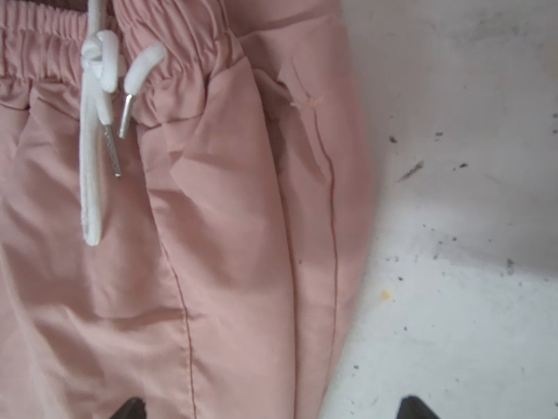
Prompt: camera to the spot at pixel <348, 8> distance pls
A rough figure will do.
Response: 14 cm

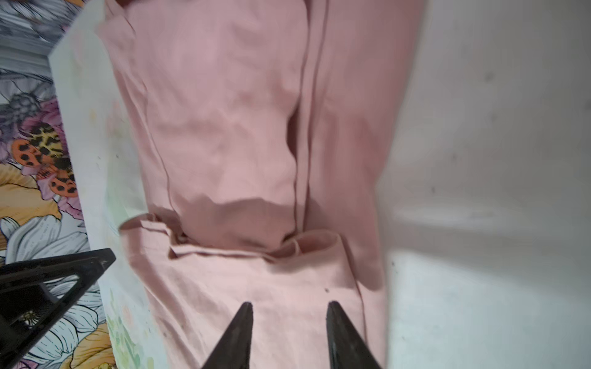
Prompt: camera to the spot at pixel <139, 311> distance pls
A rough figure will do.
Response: 36 cm

